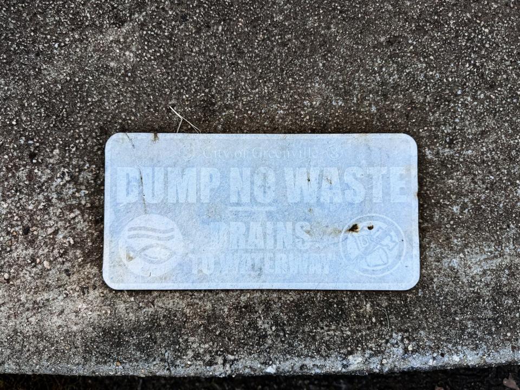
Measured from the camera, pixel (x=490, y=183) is 9.5 inches away.
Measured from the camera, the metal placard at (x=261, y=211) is 9.5 inches away.
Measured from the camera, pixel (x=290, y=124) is 9.5 inches away.
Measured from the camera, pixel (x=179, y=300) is 9.5 inches away.
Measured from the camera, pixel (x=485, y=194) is 9.5 inches away.
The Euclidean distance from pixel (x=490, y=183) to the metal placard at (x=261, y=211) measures 5.8 inches.
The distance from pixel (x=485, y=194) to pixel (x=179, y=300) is 8.2 inches.
